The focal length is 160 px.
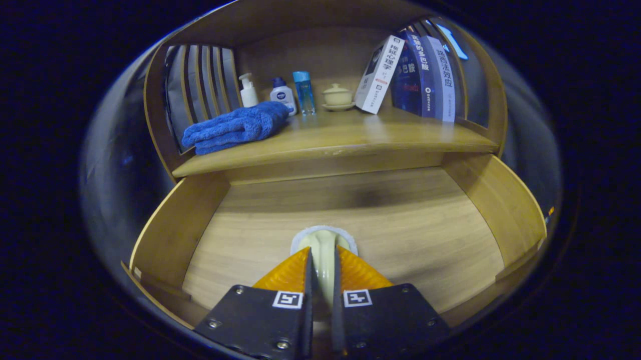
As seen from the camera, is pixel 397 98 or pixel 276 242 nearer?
pixel 276 242

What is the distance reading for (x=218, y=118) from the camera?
194mm

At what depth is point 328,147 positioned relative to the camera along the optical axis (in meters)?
0.161

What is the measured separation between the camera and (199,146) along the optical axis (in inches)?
8.28

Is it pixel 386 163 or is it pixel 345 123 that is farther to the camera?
pixel 386 163

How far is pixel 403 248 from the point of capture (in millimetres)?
175

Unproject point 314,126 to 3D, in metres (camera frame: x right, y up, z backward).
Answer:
(-0.015, 0.111, -0.247)

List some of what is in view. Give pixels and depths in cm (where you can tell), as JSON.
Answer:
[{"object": "blue towel", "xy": [235, 127], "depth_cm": 19.5}, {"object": "drawer", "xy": [350, 220], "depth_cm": 22.9}, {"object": "desk", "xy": [350, 137], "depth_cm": 17.8}, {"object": "pale spoon", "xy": [324, 245]}]

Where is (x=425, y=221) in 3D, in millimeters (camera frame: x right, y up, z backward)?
(149, -58, -202)

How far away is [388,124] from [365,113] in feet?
0.399

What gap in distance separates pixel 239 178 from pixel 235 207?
0.284 feet

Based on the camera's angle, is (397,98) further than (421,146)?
Yes

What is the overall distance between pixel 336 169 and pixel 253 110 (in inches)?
7.62

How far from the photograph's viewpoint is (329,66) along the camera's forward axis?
34.7 centimetres

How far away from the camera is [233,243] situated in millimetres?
210

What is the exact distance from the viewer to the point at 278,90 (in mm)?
342

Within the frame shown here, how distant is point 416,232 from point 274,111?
0.976 feet

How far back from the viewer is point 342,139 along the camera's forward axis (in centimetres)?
17.6
